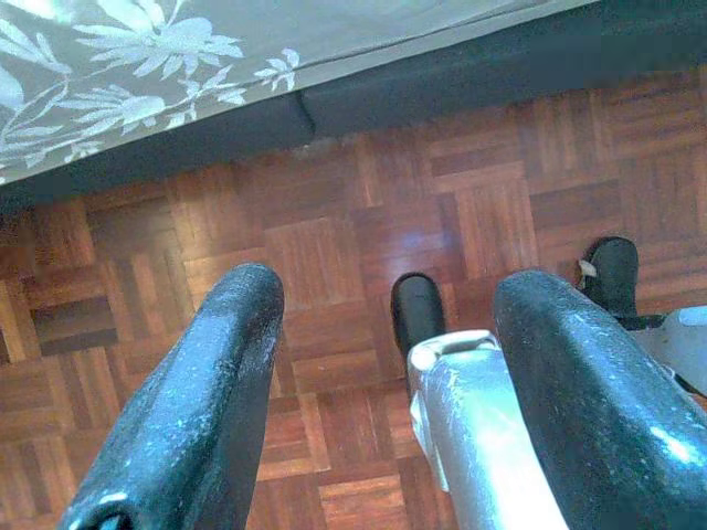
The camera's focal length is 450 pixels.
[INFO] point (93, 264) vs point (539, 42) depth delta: 0.29 m
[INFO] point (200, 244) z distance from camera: 0.66 m
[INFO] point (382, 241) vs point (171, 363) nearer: point (171, 363)
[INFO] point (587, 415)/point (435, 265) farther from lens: point (435, 265)
